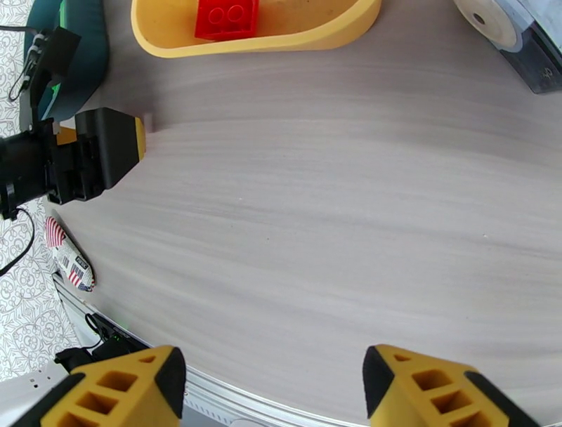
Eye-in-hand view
### what is distance of the spot at (x=508, y=206) to the camera
Use meters.
approx. 0.143 meters

### How far off is the spot at (x=251, y=76) from whoever took this picture, in meters?
approx. 0.192 meters

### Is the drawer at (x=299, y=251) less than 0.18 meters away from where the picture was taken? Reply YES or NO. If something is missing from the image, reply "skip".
skip

